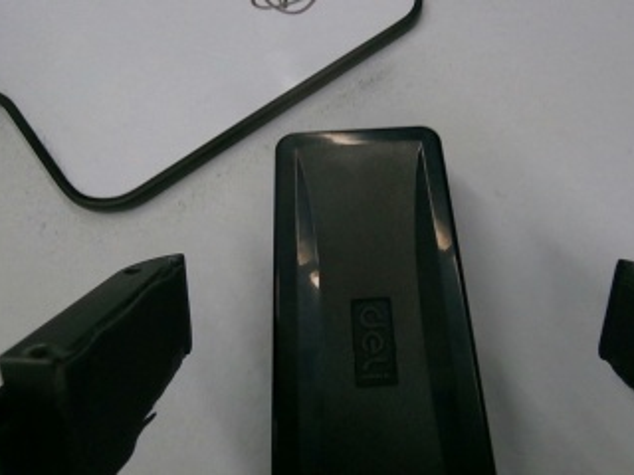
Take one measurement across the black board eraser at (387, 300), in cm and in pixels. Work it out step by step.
Physical size: about 4.9 cm
Endpoints: (274, 300), (466, 300)
Apparent size = 466 - 274 = 192 px
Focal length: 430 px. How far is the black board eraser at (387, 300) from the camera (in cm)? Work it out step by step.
Depth = focal length * physical size / apparent size = 430 * 4.9 / 192 = 11.0 cm
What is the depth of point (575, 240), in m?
0.145
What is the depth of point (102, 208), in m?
0.146
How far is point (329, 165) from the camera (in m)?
0.125
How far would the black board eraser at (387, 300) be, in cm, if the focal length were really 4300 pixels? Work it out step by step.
Depth = focal length * physical size / apparent size = 4300 * 4.9 / 192 = 109.7 cm
